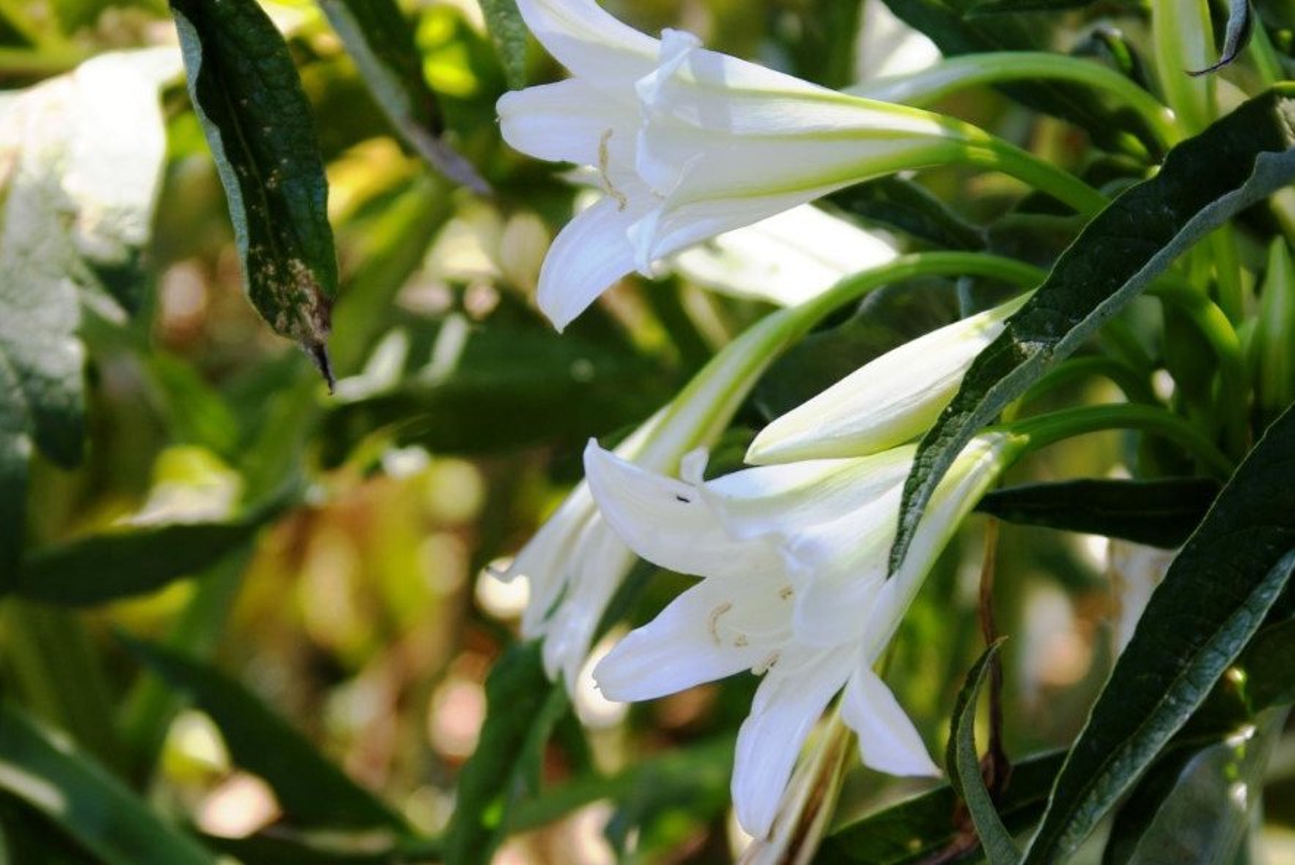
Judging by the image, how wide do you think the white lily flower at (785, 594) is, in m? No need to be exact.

0.09 metres.

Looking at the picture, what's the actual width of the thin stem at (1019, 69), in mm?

6 millimetres.

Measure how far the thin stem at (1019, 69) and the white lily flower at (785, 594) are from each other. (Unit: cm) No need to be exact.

13 centimetres.

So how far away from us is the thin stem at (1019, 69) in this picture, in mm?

539 millimetres.

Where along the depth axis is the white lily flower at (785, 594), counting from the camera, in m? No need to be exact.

0.51 metres.

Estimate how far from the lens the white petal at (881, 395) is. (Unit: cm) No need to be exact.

48 centimetres.

